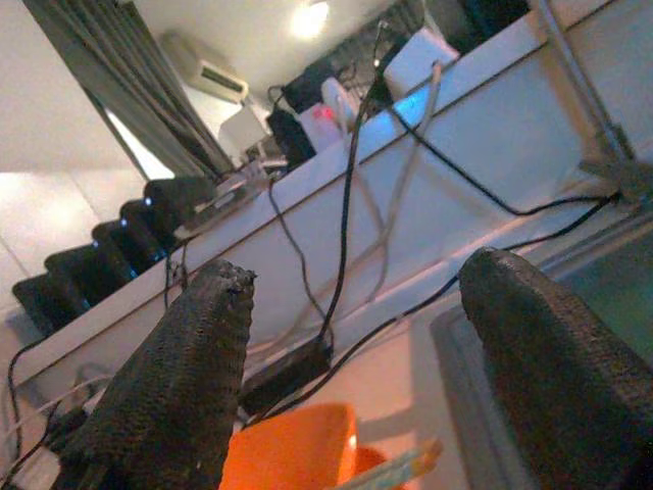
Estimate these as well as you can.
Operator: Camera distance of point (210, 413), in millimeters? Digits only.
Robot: 71
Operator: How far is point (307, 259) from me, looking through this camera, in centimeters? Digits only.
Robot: 52.1
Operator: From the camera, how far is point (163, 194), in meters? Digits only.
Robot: 0.587
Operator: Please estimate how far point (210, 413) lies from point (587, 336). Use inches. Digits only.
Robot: 2.5
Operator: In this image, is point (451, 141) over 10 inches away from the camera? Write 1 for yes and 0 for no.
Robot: 1
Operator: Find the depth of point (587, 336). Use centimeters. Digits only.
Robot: 6.6
